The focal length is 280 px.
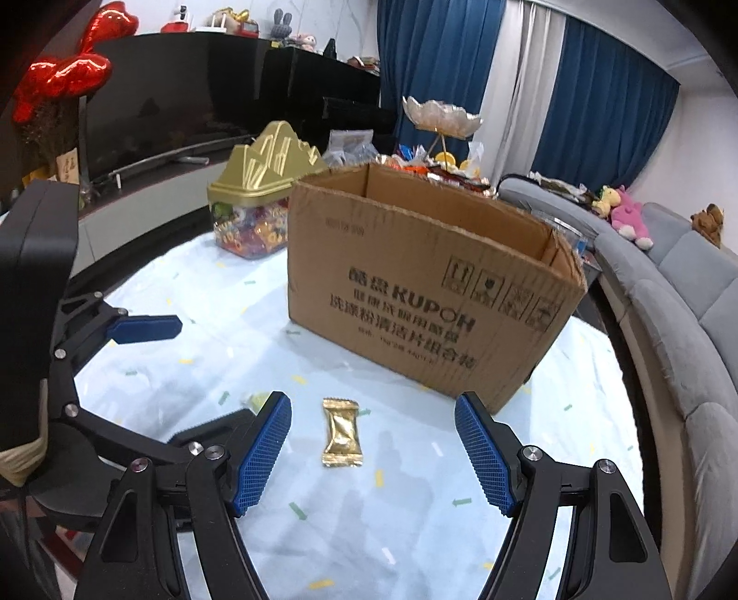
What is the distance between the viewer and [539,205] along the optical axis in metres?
1.524

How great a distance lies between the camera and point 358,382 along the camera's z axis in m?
0.252

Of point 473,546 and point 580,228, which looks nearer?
point 473,546

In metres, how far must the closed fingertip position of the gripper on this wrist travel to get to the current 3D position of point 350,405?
0.106

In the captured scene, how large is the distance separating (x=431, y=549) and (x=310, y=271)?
24.1 cm

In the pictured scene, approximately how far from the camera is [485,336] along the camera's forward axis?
0.197 meters

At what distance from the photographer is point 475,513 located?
167mm

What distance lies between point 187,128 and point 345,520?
5.672 feet

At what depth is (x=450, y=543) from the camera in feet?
0.487

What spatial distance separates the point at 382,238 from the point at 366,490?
0.588 ft

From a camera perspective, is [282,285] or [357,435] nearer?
[357,435]

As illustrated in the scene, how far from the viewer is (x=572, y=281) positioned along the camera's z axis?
0.480 feet

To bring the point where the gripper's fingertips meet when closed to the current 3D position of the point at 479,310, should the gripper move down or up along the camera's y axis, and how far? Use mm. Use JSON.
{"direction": "up", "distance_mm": 41}

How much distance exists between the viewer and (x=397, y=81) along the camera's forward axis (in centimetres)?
198.8

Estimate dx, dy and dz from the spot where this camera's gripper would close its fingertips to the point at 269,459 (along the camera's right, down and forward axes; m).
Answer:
(-0.038, 0.015, -0.041)

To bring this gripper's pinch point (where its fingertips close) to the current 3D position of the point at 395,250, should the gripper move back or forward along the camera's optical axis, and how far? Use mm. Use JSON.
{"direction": "forward", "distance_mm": 63}

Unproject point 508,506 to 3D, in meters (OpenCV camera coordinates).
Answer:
(0.038, 0.053, 0.060)

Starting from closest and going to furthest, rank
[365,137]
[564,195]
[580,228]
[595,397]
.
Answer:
[595,397] < [365,137] < [580,228] < [564,195]

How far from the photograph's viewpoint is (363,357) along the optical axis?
274mm

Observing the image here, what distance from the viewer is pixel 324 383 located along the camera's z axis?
244 millimetres

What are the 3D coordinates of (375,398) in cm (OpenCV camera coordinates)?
(0.2, 7.0, 24.1)

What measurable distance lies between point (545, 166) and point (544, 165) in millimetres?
18

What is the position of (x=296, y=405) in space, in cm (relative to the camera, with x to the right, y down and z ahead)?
(-6.4, 7.3, 22.2)

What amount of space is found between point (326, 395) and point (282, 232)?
0.273m

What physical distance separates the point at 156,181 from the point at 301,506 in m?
1.334

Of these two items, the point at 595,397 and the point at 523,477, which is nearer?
the point at 523,477

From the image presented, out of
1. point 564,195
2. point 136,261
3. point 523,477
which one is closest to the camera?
point 523,477
